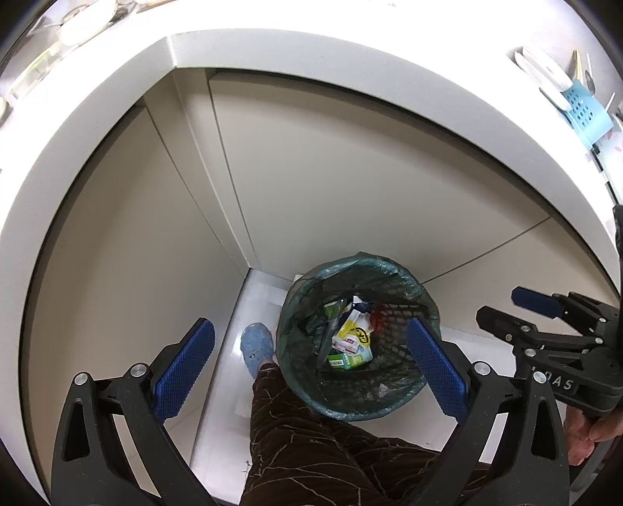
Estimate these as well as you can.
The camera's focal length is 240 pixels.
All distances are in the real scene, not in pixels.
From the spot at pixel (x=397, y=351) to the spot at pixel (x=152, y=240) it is 0.47m.
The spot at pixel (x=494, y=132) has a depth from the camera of 0.11m.
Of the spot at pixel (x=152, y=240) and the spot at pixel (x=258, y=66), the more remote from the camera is the spot at pixel (x=152, y=240).
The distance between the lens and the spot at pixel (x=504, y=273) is 0.31m.
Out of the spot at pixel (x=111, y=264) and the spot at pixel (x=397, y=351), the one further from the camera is the spot at pixel (x=397, y=351).
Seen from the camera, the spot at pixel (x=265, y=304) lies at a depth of 0.83m.
